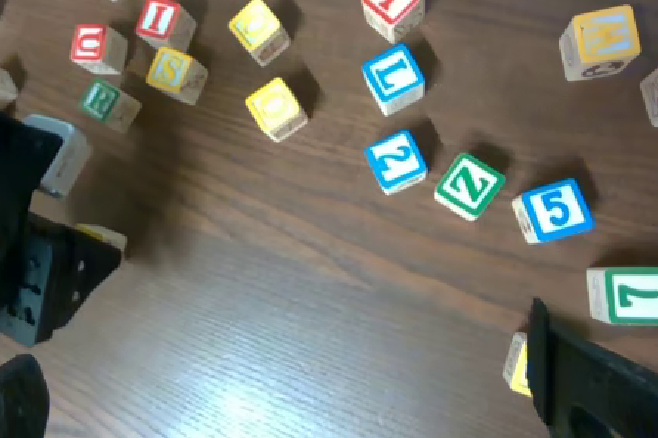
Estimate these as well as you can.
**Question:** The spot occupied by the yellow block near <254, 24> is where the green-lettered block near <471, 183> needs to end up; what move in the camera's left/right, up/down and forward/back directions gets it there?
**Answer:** 13.1 cm to the left, then 11.5 cm up, then 5.3 cm forward

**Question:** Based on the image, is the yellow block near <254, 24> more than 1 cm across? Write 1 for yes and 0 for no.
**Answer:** 1

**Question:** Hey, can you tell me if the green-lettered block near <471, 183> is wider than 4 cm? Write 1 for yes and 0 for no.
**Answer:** 0

